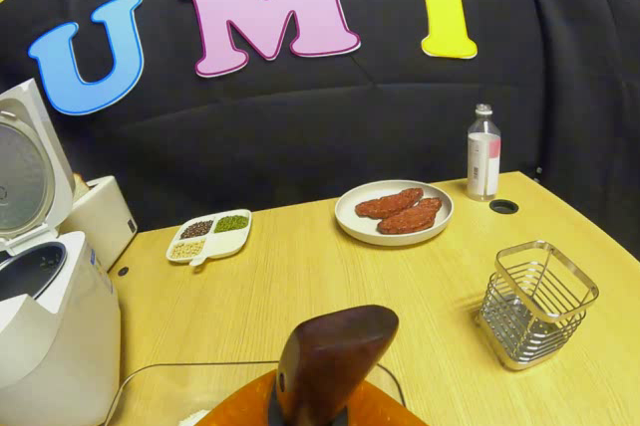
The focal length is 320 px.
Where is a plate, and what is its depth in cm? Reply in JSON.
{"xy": [367, 231], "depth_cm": 51.1}
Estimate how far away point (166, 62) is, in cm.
54.7
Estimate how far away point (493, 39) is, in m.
0.565
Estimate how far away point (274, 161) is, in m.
0.712
